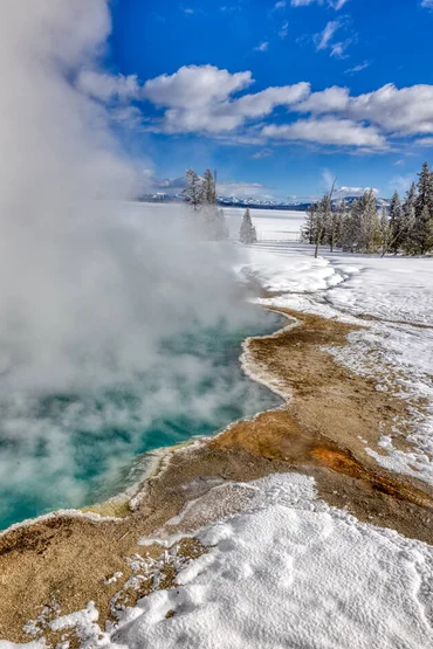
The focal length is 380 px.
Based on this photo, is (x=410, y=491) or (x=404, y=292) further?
(x=404, y=292)

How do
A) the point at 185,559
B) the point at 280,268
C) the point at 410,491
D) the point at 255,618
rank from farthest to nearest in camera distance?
the point at 280,268, the point at 410,491, the point at 185,559, the point at 255,618

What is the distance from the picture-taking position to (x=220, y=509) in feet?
15.5

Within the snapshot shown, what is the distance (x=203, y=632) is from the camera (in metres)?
3.10

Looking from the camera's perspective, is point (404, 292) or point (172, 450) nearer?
point (172, 450)

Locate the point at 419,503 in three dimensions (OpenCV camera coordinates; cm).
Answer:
(256, 225, 488)

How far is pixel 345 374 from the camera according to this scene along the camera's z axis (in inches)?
360

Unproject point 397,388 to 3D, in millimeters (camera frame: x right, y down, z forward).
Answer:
(3917, 1389, 8337)

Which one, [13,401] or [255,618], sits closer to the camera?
[255,618]

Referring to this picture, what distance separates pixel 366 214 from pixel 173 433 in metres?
43.7

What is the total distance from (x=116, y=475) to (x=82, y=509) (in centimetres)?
79

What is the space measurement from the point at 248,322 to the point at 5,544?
10343 millimetres

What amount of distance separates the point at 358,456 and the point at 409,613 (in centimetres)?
277

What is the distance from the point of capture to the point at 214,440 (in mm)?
6387

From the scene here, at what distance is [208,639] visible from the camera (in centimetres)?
305

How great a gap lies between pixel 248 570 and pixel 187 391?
4.76m

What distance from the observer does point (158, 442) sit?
6.45 m

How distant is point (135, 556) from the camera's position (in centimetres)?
405

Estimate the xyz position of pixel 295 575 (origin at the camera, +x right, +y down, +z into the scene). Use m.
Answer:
(0.74, 2.34, 3.62)

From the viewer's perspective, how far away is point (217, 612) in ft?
10.7

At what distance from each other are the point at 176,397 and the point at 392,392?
4.59 meters

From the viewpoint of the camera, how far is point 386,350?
1074 centimetres

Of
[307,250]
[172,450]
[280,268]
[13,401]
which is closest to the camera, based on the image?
[172,450]
